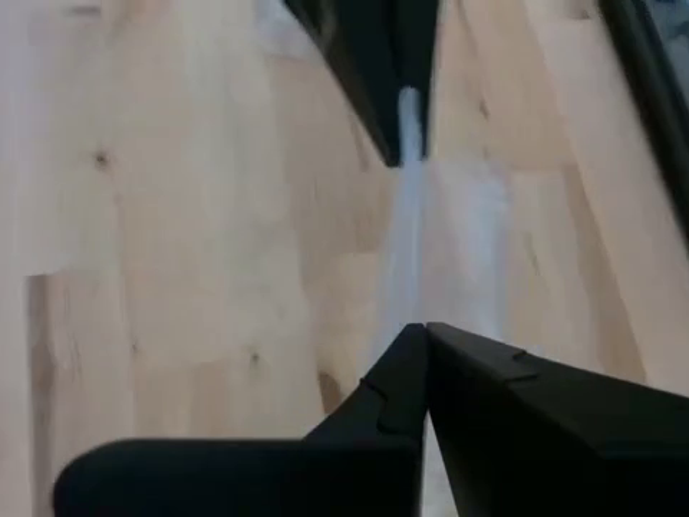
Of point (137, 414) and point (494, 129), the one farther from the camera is point (494, 129).
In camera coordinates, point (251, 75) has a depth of 0.27 m.
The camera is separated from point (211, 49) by 0.28 m.
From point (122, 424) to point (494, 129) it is 0.25 m.
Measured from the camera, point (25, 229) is 0.24 m away.
